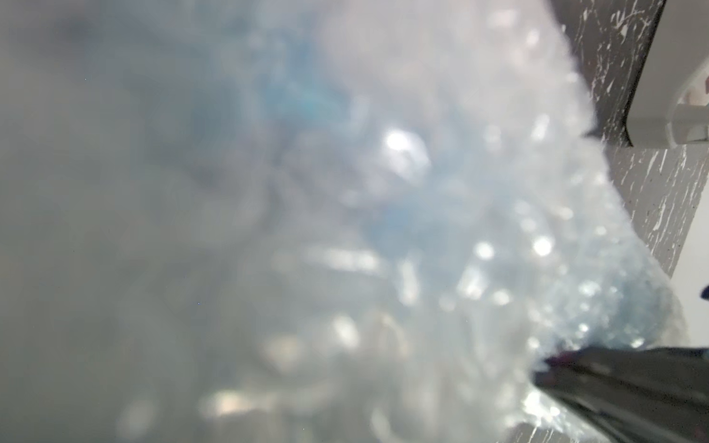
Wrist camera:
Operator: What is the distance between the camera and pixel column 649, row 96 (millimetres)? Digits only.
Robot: 225
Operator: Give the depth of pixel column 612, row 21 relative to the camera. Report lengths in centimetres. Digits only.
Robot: 18.3
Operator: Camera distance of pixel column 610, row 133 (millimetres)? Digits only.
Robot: 223
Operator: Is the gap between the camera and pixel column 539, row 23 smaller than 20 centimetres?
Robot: yes
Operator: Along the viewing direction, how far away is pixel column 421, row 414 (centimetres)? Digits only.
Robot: 13.4
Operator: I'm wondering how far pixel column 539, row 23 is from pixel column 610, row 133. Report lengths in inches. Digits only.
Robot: 5.1
